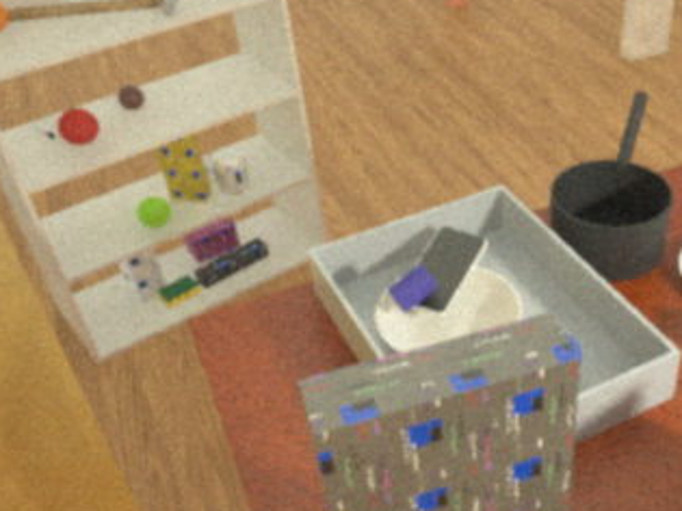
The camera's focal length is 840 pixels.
**The phone near (449, 267) and point (576, 230): distance? (in m)**
~0.179 m

**Tell me the distance between point (414, 239) and point (111, 278). (in m)**
1.305 m or so.

**Which object has the greater depth, the phone near (449, 267) or point (111, 278)?**
I think point (111, 278).

**Is point (375, 282) at less than 2 m from the camera? Reply YES or NO.**
YES.

**Which of point (414, 239) or point (581, 405) is the shorter distance from the camera?**
Point (581, 405) is nearer the lens.

**Work out how far point (174, 308) is from the camera's viewpoint. (in m)**
Roughly 2.172 m.

